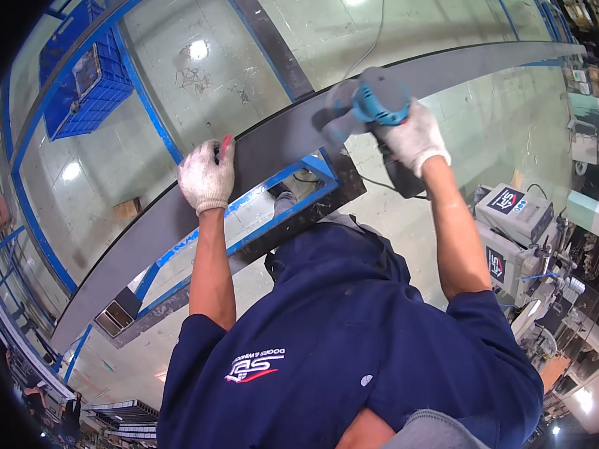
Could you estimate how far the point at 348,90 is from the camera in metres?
0.39

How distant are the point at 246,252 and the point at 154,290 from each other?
1292 mm

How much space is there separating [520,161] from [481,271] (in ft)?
8.66

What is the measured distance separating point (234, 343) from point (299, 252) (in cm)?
27.9

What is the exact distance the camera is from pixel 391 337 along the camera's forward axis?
19.3 centimetres

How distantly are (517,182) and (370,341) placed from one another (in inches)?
109.85

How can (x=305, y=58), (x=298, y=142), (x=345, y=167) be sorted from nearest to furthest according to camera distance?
(x=298, y=142) → (x=345, y=167) → (x=305, y=58)

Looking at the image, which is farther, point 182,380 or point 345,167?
point 345,167

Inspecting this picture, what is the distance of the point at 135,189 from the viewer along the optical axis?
3.683ft

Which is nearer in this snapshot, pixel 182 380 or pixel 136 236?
pixel 182 380

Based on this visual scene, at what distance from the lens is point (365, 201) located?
1452 mm

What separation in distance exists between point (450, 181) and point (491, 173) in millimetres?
2088

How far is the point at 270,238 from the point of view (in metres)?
0.55

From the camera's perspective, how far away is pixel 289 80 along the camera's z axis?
1.416ft

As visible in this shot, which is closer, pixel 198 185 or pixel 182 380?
pixel 182 380

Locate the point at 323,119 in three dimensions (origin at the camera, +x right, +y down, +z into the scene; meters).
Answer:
(0.043, -0.208, 0.422)

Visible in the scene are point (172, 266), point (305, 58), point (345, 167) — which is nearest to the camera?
point (345, 167)

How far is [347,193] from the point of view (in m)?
0.55

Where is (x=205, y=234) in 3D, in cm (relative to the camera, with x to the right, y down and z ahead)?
(-17.0, 1.8, 39.1)

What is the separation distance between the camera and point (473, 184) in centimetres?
156.9

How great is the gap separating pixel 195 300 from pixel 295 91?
0.46 m

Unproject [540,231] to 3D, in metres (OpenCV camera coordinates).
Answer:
(1.440, 0.044, 0.806)

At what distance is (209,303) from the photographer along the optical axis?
1.130 ft
